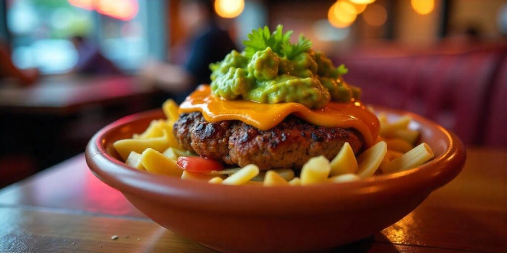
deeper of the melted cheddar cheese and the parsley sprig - the parsley sprig
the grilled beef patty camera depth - 297 mm
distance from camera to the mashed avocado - 337 mm
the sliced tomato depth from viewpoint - 321 mm
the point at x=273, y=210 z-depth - 241 mm
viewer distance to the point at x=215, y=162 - 329 mm
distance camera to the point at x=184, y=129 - 342 mm
